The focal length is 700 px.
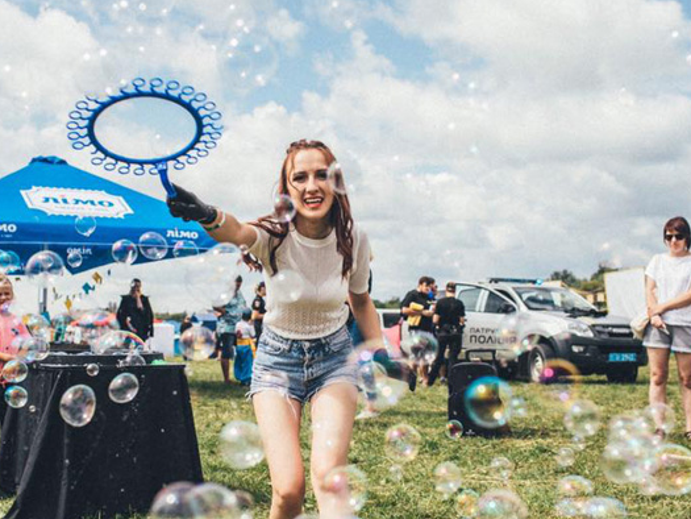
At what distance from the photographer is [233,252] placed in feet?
9.29

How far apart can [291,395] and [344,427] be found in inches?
9.1

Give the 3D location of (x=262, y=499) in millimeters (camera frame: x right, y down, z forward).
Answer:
(-485, 1406, 4073)

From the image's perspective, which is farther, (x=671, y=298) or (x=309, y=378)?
(x=671, y=298)

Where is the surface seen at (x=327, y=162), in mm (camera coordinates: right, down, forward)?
(-65, -344, 2512)

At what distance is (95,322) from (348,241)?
264 cm

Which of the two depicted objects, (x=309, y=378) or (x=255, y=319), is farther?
(x=255, y=319)

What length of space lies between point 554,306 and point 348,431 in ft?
31.6

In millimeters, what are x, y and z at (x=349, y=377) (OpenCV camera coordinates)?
(14, 417, 2467)

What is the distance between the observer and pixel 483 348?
11631mm

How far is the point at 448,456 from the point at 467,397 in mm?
1068

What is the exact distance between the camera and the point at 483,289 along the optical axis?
12.2 m

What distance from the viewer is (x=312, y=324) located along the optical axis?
8.16 feet

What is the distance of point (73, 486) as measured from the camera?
3604 mm

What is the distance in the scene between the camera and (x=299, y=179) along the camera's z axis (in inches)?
98.0

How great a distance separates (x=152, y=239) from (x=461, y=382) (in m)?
3.08

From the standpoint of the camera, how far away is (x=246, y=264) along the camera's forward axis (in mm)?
2579

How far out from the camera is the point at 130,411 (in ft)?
12.4

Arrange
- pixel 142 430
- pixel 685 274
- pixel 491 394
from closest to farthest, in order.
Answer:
1. pixel 142 430
2. pixel 685 274
3. pixel 491 394

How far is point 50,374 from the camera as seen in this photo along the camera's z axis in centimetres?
364

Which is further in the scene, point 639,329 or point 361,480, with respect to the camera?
point 639,329

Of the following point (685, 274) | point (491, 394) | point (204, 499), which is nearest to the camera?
point (204, 499)

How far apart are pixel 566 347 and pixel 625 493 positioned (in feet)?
21.0
